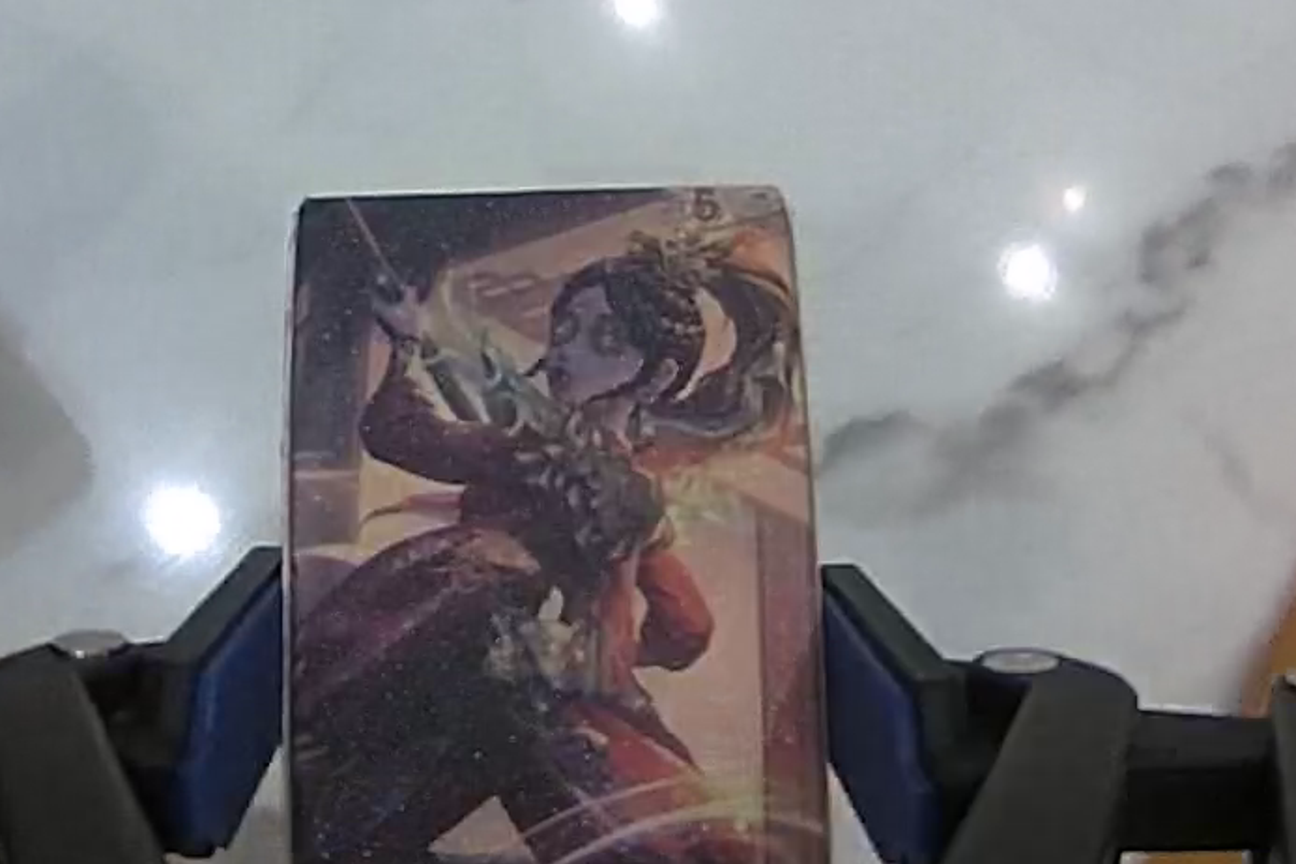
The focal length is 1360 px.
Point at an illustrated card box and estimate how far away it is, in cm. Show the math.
Position in the image: (558, 597)
Edges: (290, 573), (814, 559)
Size in pixels = √((814 − 290)² + (573 − 559)²) = 524 px
Real size ≈ 4.5 cm
Depth = focal length × real size / size in pixels = 1360 × 4.5 / 524 = 11.7 cm
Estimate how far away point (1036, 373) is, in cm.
26.2
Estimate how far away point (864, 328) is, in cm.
26.1
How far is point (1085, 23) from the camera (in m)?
0.308
